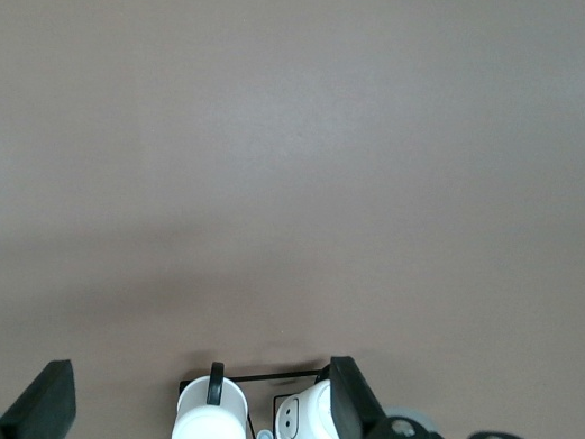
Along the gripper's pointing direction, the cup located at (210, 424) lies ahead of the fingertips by 28.8 cm.
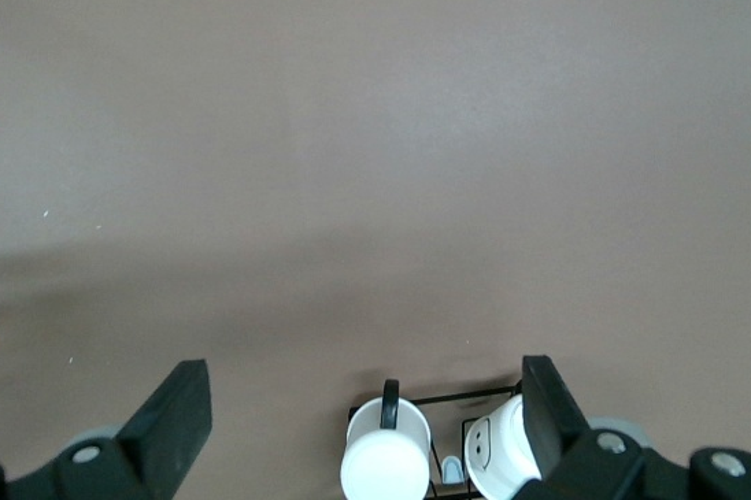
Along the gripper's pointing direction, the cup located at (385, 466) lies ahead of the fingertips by 29.9 cm.
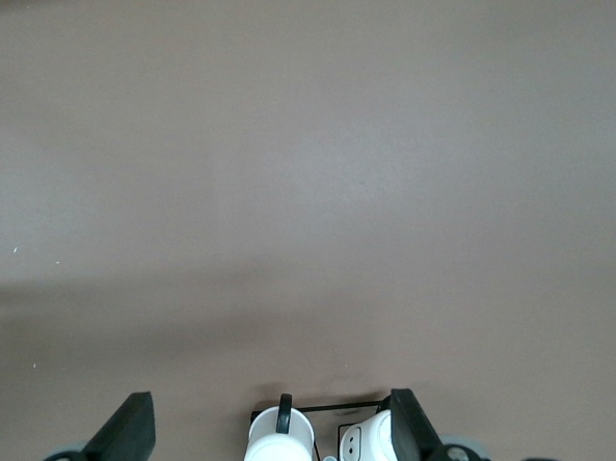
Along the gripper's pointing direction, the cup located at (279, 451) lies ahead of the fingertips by 28.9 cm.
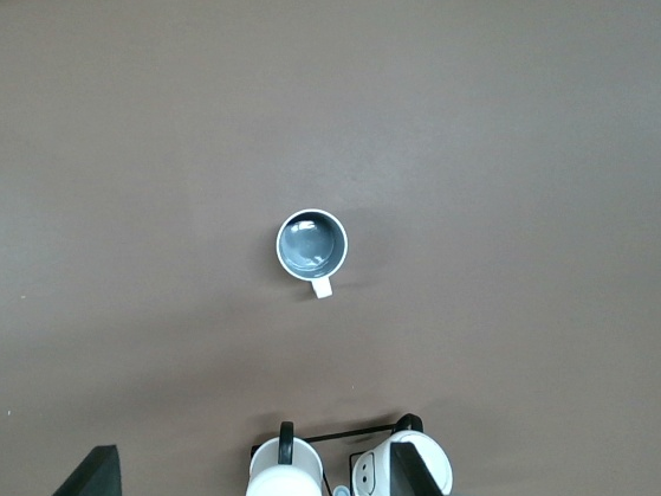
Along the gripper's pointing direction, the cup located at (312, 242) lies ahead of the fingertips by 43.4 cm.
